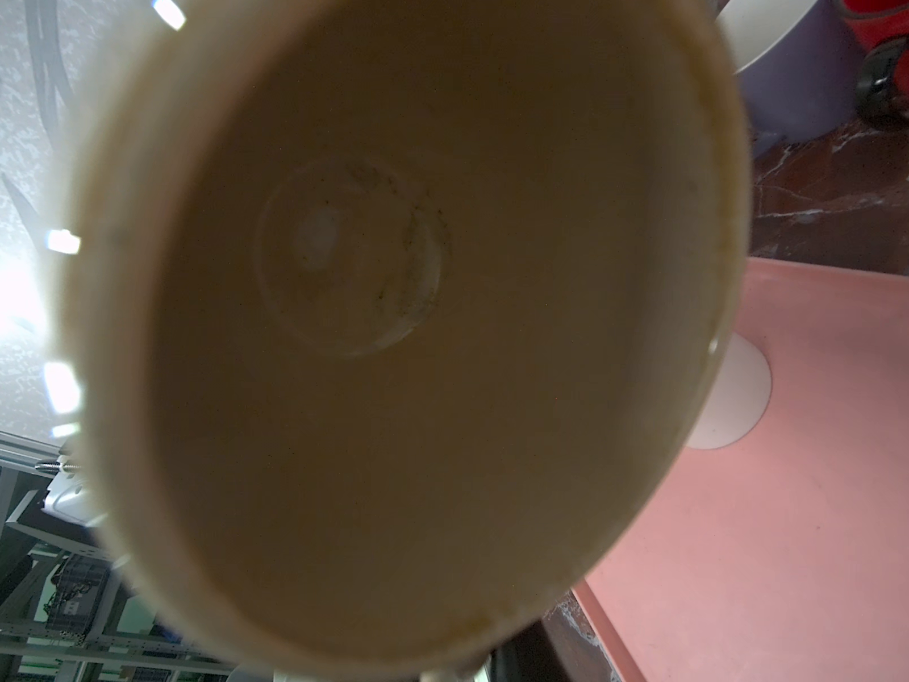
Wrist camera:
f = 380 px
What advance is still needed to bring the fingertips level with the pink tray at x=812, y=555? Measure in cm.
7.0 cm from the fingertips.
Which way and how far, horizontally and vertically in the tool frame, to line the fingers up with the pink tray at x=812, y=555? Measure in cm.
It's 18.6 cm to the right and 9.1 cm down in the gripper's frame.
